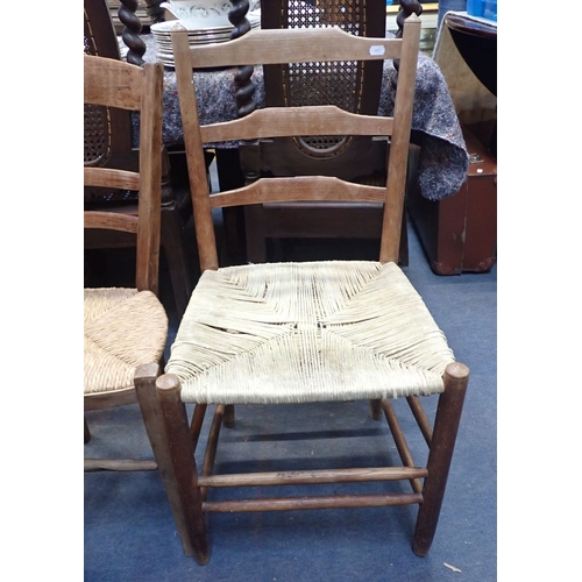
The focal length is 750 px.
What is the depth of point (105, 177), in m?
1.326
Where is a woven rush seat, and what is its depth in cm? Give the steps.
Position in the image: (307, 335)
Endpoints: (177, 338), (440, 333)
Size in pixels = √((440 - 177)² + (338 - 333)²) = 263 px
True size ≈ 41.5 cm
Distance from the camera = focal length × true size / size in pixels = 750 × 41.5 / 263 = 118.3 cm
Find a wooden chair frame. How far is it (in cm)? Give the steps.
Position in the image: (300, 187)
Endpoints: (296, 29), (305, 504)
Size in pixels = √((305 - 296)² + (504 - 29)²) = 475 px
True size ≈ 79.3 cm
Distance from the camera = focal length × true size / size in pixels = 750 × 79.3 / 475 = 125.2 cm
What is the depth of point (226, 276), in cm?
136.5
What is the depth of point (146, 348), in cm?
118.8
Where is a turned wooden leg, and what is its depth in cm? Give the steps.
Position in the image: (441, 455)
Endpoints: (420, 555), (460, 364)
Size in pixels = √((460 - 420)² + (555 - 364)²) = 195 px
True size ≈ 29.6 cm
Distance from the camera = focal length × true size / size in pixels = 750 × 29.6 / 195 = 113.8 cm
